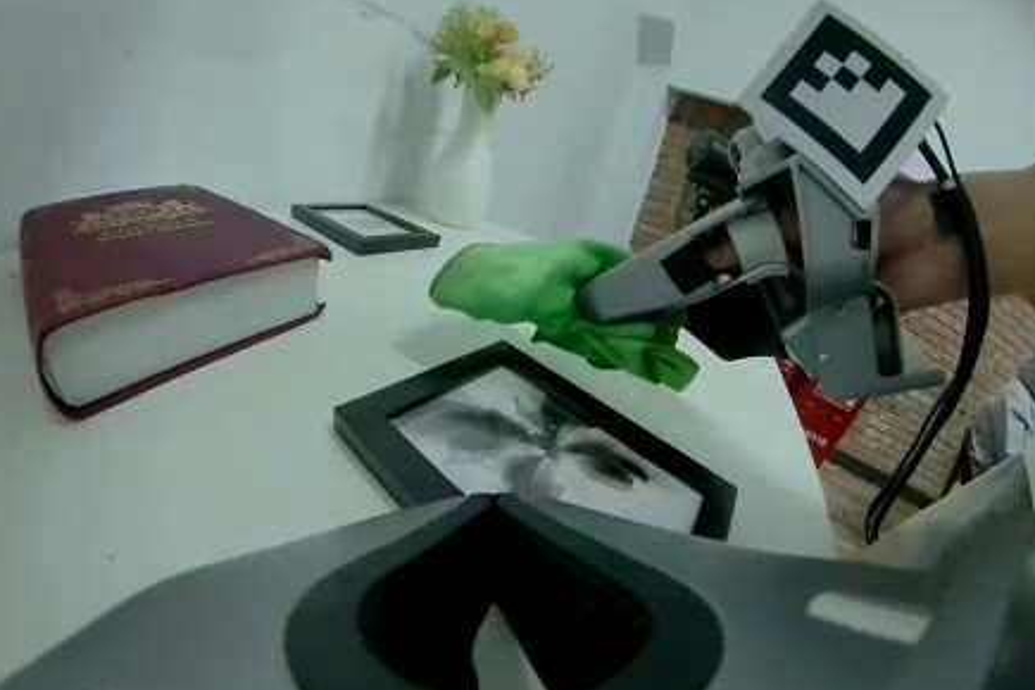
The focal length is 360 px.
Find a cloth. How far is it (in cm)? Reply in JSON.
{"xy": [543, 296], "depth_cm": 18.4}
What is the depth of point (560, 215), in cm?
123.9
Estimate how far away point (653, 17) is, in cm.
114.4
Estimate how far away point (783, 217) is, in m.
0.116
